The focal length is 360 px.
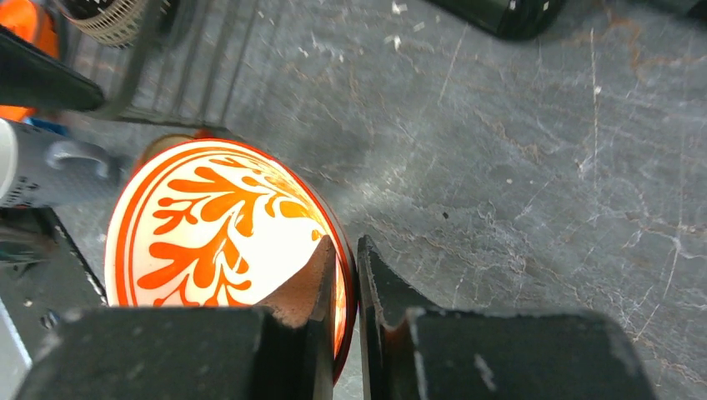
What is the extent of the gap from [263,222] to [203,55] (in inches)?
8.55

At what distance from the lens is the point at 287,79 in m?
0.28

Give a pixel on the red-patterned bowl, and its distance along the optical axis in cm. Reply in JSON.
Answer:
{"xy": [218, 232], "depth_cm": 17.9}

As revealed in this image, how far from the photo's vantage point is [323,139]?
266 mm

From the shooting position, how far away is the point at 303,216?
0.546ft

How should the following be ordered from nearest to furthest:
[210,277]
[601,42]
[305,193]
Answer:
[305,193], [210,277], [601,42]

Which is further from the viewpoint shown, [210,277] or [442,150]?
[442,150]

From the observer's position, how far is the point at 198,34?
0.32 meters

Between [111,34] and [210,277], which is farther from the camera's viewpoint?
[111,34]

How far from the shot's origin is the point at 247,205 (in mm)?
174

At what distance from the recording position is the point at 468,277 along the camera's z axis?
22.0 cm

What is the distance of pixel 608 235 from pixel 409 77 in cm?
15.2

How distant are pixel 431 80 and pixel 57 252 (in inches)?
15.88

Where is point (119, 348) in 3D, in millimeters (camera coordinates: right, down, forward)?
(-21, 13, 32)

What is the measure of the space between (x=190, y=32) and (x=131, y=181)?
238 millimetres

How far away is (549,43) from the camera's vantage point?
0.702 ft

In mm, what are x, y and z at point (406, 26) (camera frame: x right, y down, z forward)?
(38, -121, 248)

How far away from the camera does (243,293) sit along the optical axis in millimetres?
183
